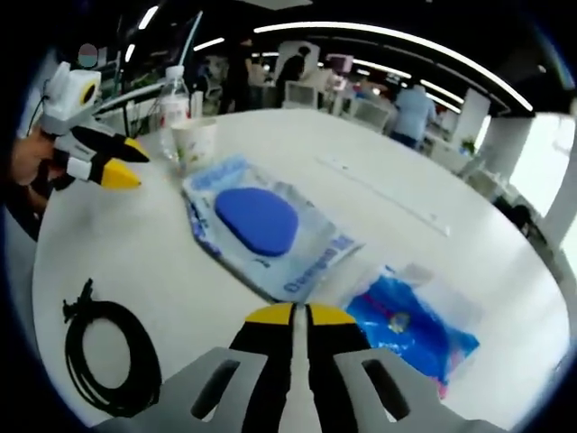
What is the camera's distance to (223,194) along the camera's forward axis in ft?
0.710

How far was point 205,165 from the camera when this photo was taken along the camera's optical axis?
9.82 inches

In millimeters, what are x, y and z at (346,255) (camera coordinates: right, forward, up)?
(46, 170, -33)

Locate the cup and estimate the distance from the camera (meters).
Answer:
(193,140), 0.212 meters

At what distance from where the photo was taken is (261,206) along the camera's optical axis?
21.1 centimetres

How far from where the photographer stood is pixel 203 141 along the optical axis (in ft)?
0.726

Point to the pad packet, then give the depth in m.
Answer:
[256,221], 0.192 m

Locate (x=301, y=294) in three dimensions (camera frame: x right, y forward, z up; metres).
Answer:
(0.004, 0.132, -0.055)

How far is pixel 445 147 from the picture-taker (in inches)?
78.45

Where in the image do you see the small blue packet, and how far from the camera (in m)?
[410,321], 0.117 m

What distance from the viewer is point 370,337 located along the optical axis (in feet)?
0.379

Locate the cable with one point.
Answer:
(104, 353)

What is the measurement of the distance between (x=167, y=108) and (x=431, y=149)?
10.208 ft

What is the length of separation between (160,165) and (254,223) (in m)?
0.243

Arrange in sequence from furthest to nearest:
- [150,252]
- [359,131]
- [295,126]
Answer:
1. [359,131]
2. [295,126]
3. [150,252]

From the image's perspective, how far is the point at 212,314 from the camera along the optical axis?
0.407 ft

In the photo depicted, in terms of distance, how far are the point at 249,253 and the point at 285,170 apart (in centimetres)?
18.2

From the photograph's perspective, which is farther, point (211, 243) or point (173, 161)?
point (173, 161)

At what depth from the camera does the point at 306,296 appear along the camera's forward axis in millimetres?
129

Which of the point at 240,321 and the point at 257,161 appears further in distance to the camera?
the point at 257,161

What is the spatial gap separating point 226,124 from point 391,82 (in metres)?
3.076
